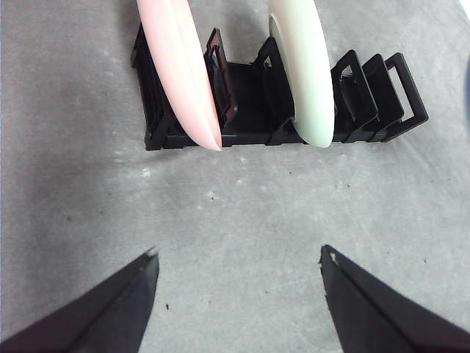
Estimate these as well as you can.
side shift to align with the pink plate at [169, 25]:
left by 5 cm
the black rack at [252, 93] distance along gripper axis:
37 cm
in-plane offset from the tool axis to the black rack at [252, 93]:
right by 1 cm / up by 2 cm
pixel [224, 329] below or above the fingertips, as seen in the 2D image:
below
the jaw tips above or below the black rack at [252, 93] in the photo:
below
